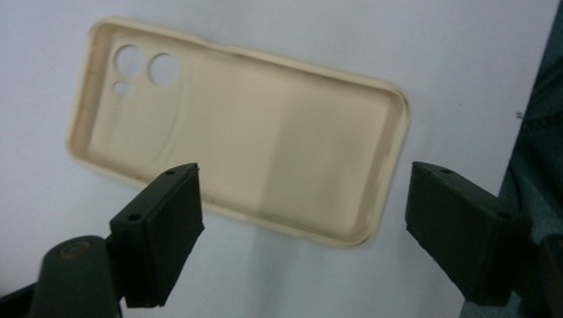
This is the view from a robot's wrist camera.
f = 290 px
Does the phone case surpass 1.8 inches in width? Yes
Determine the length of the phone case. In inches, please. ~6.9 inches
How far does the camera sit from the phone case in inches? ~6.1 inches
